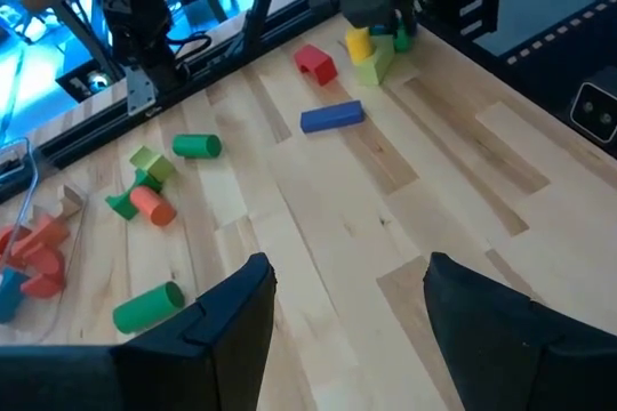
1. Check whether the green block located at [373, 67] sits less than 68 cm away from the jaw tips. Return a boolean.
True
